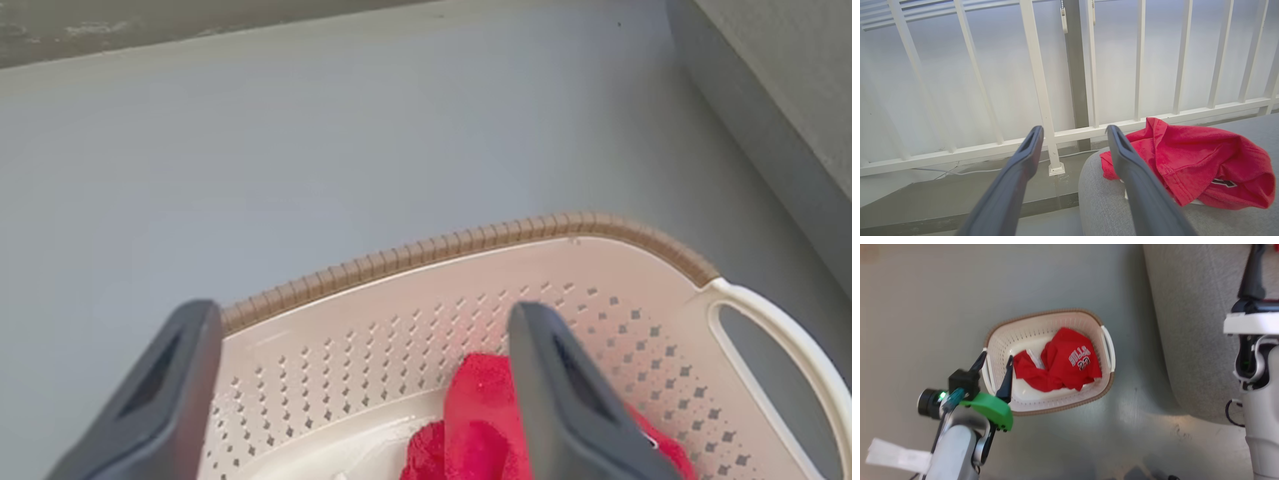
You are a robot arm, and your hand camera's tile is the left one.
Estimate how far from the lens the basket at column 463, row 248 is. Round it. 13 inches.
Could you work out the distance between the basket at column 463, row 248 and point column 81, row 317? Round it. 10 inches.
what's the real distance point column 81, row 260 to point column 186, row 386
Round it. 16 inches.
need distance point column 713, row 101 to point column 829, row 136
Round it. 5 inches.
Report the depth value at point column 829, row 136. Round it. 18 inches.
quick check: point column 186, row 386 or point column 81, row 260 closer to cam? Point column 186, row 386.
